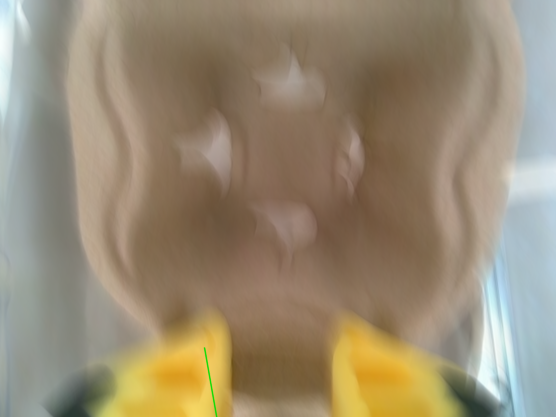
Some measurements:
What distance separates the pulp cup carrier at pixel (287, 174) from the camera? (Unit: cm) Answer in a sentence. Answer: That's 12.6 cm.
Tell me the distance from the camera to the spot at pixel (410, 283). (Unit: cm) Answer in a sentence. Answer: I'd say 9.3 cm.
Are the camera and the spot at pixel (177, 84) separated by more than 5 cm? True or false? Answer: true
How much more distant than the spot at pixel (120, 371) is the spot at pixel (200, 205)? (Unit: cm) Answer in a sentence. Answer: I'd say 5.2 cm.
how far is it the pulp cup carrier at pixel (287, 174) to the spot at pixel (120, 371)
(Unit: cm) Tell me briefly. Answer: About 8.3 cm.
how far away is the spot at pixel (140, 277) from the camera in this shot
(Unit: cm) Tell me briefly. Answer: Depth: 8.9 cm.
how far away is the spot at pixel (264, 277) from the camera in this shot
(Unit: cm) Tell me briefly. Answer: Somewhere near 10.2 cm.
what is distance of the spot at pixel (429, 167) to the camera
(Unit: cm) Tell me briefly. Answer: Roughly 8.8 cm from the viewpoint.
